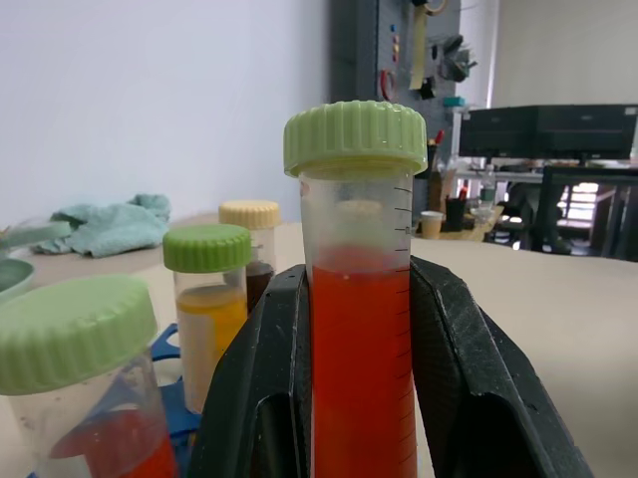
What is the distance between the camera and pixel column 395, row 154? Give it in mm. Reply in plain English.
The camera is 80 mm from pixel column 395, row 154.
In the actual world, pixel column 395, row 154 is how far from pixel column 184, row 238? Give it in mm. Reply in plain English.
roughly 97 mm
How much distance lies between pixel column 116, row 343 and pixel column 103, row 322, point to point? Give it in mm. Reply in plain English.
roughly 5 mm
What distance separates pixel column 184, row 238 from the camera? Give it in mm. Reply in plain English.
The depth is 149 mm.
Is the camera more than 130 mm away from pixel column 94, row 381? Answer yes or no.
No
For this image, determine the depth of pixel column 327, row 407. Give it in mm. Reply in plain English.
Its depth is about 88 mm.
How far is pixel column 94, row 381 away from pixel column 363, row 429? Give it in mm. Reply in plain English.
58 mm
